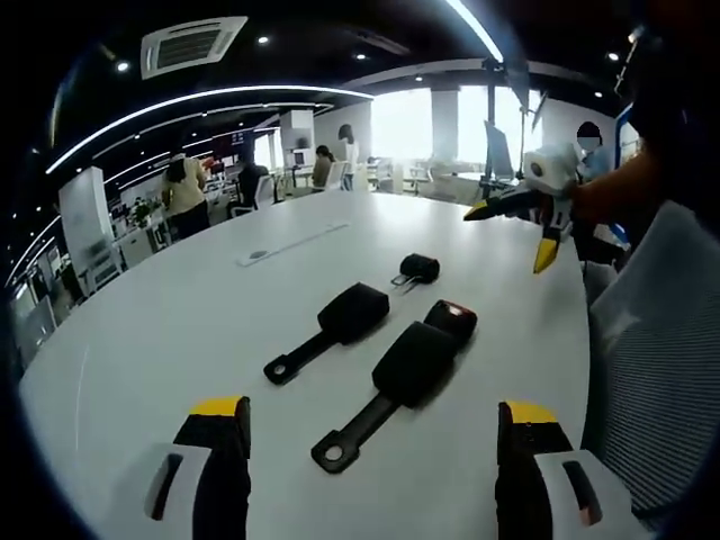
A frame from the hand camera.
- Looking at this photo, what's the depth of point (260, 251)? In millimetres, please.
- It's about 489 mm away.
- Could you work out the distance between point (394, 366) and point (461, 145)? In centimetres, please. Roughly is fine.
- I'd say 434 cm.
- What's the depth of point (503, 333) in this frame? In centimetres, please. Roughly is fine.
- Around 25 cm.
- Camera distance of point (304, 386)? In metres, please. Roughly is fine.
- Close to 0.20 m.
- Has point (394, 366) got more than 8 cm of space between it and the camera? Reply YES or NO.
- YES
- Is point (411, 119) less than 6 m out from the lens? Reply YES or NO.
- YES
